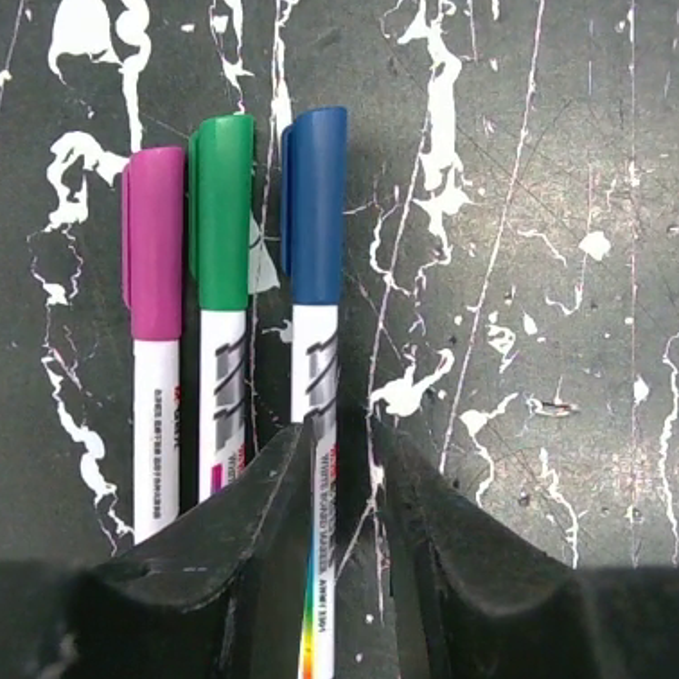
**In pixel coordinates, is x of the blue pen near x=315, y=205 minus x of the purple pen near x=153, y=223 negative or positive?**
Positive.

**To crop away whatever lies beyond the blue pen near x=315, y=205, on the side opposite the purple pen near x=153, y=223, which edge of the image would you trim, right or left?**
Right.

